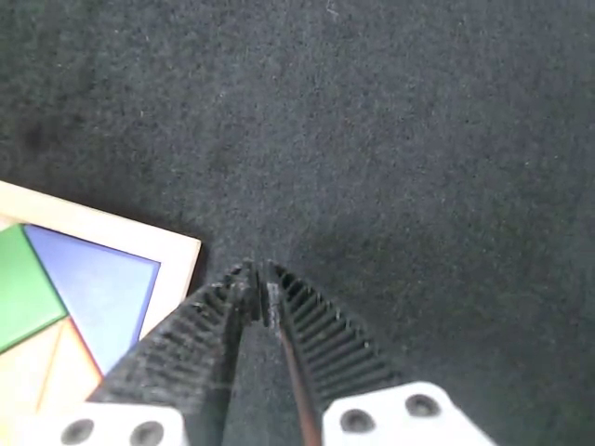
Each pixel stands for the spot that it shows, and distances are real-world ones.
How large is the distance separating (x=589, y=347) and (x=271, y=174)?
137mm

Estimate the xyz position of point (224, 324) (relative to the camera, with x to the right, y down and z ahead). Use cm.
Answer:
(-1.6, 2.6, 10.1)

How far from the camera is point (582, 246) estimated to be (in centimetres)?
16.1

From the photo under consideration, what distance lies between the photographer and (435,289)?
158mm

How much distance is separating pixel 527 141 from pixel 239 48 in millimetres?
114

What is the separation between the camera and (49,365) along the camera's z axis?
14.5cm

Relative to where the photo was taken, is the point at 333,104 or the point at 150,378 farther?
the point at 333,104

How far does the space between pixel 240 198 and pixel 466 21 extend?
109 mm

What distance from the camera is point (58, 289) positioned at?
5.75 inches

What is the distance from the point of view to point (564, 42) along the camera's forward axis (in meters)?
0.163

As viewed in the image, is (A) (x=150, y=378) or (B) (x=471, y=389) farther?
(B) (x=471, y=389)

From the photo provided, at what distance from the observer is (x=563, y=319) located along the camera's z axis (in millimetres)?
159

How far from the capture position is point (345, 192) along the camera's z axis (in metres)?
0.158

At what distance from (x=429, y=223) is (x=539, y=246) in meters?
0.043

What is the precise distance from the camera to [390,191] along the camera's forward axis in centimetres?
15.8

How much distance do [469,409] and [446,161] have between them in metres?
0.092

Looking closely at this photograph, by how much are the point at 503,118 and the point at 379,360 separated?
4.58 inches

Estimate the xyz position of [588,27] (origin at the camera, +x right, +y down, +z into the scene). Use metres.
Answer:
(0.116, -0.074, 0.164)

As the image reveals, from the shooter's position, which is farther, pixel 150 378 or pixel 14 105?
pixel 14 105

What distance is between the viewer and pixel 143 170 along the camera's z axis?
0.155 m

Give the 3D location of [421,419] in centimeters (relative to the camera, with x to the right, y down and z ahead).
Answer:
(2.3, 3.6, 7.5)
